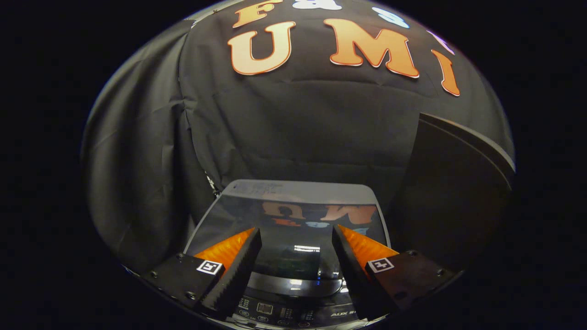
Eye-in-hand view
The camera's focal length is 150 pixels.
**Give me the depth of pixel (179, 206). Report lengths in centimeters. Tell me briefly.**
From the lens, pixel (179, 206) is about 57.5 cm away.

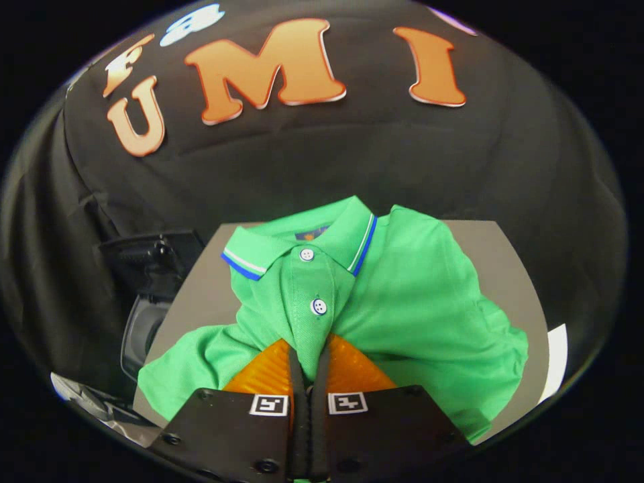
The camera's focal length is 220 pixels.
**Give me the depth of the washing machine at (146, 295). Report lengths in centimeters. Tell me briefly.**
From the lens, the washing machine at (146, 295) is about 49.3 cm away.

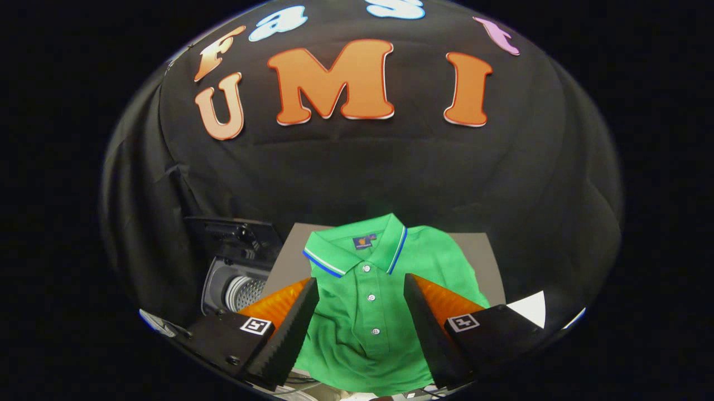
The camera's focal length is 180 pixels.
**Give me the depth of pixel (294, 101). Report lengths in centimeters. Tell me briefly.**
From the lens, pixel (294, 101) is about 46.2 cm away.

